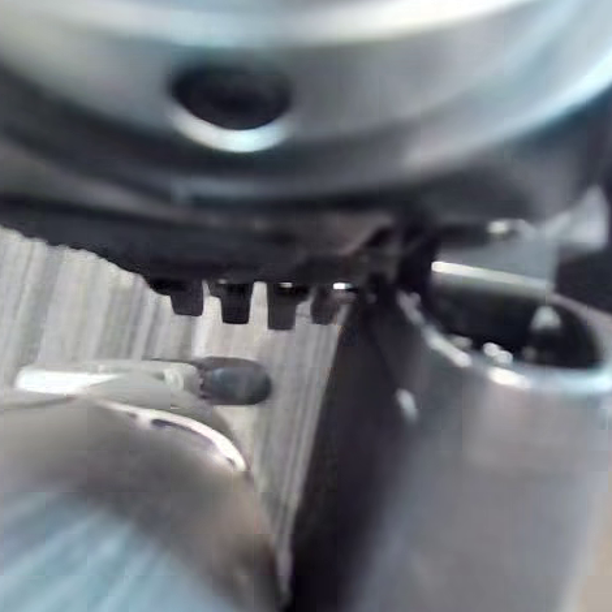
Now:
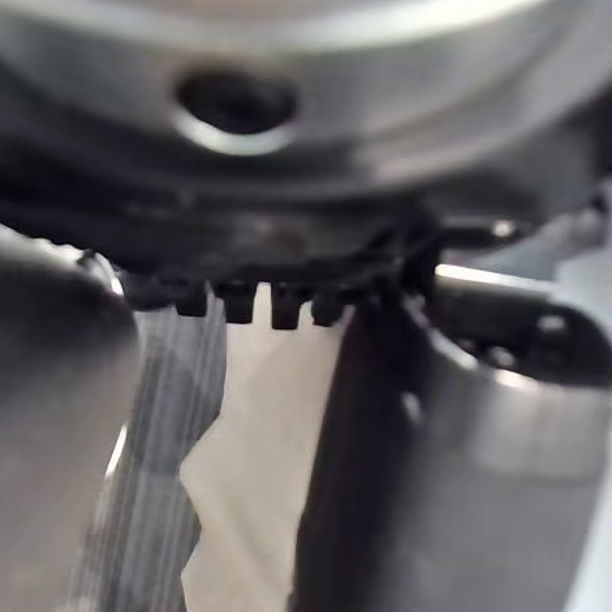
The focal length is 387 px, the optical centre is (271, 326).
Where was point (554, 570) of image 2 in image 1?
moved
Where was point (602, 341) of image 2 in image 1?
on the gripper
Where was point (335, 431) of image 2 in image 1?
on the gripper
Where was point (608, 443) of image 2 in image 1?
moved
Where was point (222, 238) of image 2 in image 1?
on the gripper
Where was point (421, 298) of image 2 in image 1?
on the gripper
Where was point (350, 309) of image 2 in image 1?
on the gripper
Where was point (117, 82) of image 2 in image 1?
moved
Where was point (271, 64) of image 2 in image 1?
moved
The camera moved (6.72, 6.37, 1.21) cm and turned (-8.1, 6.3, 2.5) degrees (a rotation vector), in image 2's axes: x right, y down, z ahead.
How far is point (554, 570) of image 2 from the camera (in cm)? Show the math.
Same point in image 1: it moved, so can't triangulate
Estimated depth ≈ 5.1 cm
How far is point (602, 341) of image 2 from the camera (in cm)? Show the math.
Same point in image 1: it moves with the camera, so can't triangulate
Estimated depth ≈ 5.2 cm
